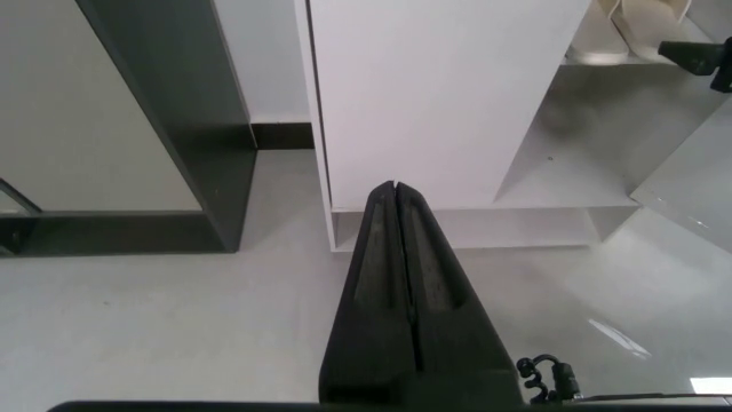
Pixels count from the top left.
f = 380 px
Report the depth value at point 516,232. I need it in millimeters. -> 647 millimeters
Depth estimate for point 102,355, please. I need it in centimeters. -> 54.7 centimeters
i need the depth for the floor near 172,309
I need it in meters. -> 0.584 meters
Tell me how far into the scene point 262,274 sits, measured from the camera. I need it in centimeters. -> 61.8 centimeters
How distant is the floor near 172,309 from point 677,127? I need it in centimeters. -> 75.3 centimeters
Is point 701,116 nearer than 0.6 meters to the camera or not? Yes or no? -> yes
